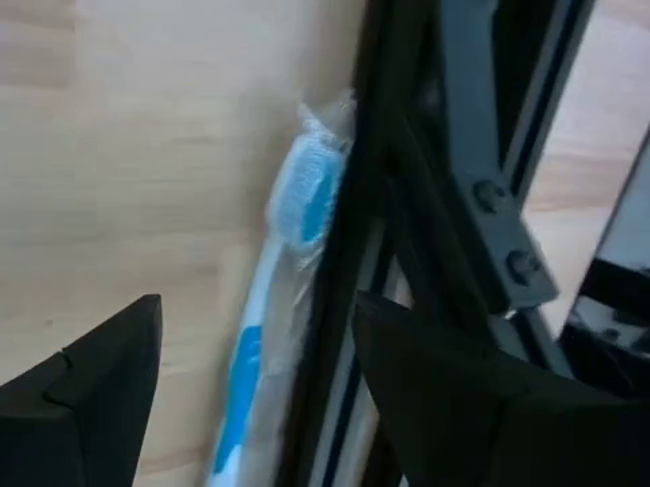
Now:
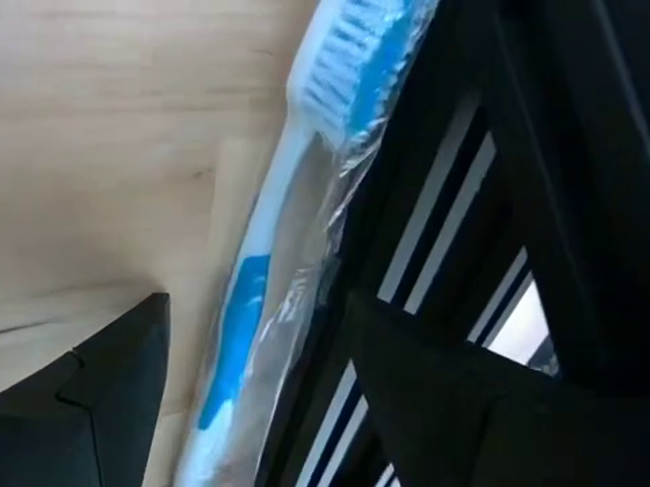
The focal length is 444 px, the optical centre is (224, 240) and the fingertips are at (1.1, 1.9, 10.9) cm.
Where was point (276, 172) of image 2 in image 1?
[262, 269]
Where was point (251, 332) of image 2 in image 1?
[252, 385]
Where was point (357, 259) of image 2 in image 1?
[326, 321]
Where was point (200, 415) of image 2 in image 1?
[215, 460]
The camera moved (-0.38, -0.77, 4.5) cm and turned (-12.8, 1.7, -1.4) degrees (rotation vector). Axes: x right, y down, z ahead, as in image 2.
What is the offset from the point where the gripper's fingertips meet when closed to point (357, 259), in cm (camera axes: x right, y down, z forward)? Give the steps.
In image 1: (326, 321)
Lens distortion: small
Corrected for the turn = (326, 321) rotated by (12.8, -1.7, 1.4) degrees = (310, 223)
Parallax in x = 310 - 357 = -47 px
Pixels from centre = 310 - 224 = 86 px
Depth = (focal length × move right - pixels from centre × move ahead) / parallax = (444 × (-0.38) - 86 × 4.5) / (-47) = (-168.72 - 387) / (-47) = -555.72 / (-47) = 11.8 cm
Right of the camera = (x - centre x) × depth / focal length = (357 - 224) × 11.8 / 444 = 3.5 cm
Down from the camera = (y - centre y) × depth / focal length = (259 - 240) × 11.8 / 444 = 0.5 cm
Offset = (right, down, depth) - fingertips = (3.5, 0.5, 11.8) - (1.1, 1.9, 10.9) = (2.4, -1.4, 0.9) cm
Between the fingers? maybe
